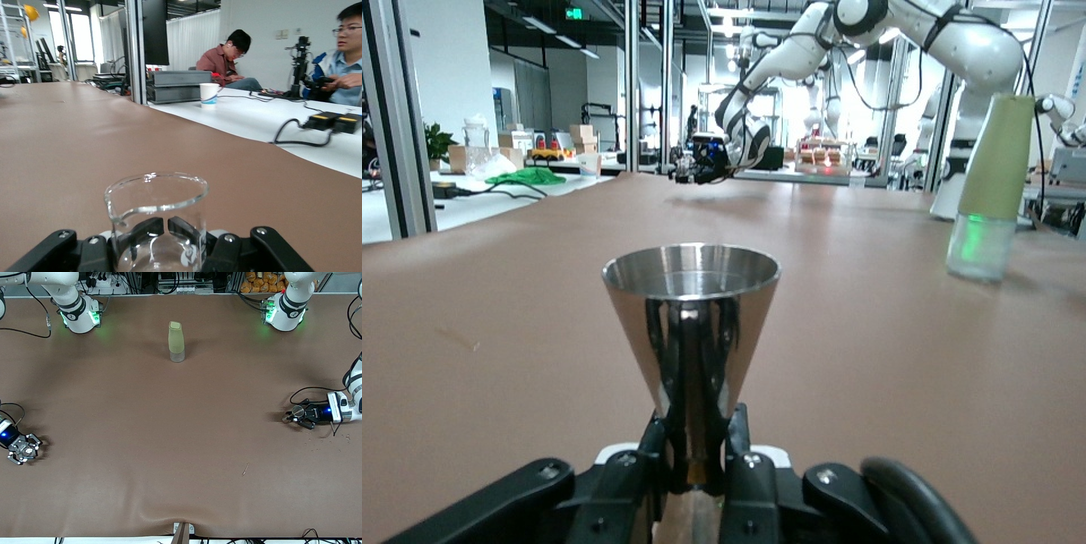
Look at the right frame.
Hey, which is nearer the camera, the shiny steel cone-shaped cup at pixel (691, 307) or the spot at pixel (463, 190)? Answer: the shiny steel cone-shaped cup at pixel (691, 307)
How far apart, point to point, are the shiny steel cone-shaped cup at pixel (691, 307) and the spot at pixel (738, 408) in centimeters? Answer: approximately 7.6 cm
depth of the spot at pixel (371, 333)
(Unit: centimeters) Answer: approximately 34.9 cm
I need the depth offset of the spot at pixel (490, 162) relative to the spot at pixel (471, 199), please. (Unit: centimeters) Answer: approximately 37.6 cm
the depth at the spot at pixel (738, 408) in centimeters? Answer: approximately 15.9 cm
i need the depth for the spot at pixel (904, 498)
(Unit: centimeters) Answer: approximately 9.3 cm
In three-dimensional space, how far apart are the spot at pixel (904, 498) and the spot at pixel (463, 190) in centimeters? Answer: approximately 122.7 cm
